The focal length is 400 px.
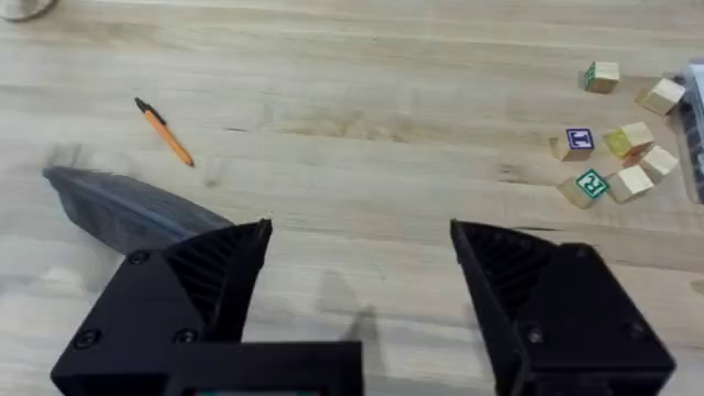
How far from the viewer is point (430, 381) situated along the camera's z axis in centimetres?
41.4

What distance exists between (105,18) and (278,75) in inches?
12.90

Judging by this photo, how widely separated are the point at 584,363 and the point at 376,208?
0.399 metres

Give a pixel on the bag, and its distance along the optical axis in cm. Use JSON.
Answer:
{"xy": [122, 209], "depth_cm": 42.2}

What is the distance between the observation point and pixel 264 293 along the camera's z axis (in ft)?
1.509

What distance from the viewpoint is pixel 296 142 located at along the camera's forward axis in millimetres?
540

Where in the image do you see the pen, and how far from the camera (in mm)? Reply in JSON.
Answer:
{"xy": [166, 132], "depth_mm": 548}

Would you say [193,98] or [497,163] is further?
[193,98]

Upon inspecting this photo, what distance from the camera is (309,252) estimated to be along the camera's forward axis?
18.77 inches

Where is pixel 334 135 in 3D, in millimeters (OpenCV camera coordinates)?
(-29, -76, 542)

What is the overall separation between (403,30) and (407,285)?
0.387m

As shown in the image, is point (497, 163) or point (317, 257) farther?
point (497, 163)

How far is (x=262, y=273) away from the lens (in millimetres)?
470

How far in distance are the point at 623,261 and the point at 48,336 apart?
65.3 centimetres

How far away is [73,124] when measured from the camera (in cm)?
57.2

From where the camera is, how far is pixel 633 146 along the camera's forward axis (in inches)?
18.91

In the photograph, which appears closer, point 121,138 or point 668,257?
point 668,257

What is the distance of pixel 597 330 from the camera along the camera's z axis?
107mm

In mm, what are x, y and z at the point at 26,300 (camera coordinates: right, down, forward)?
(-387, 128, 472)
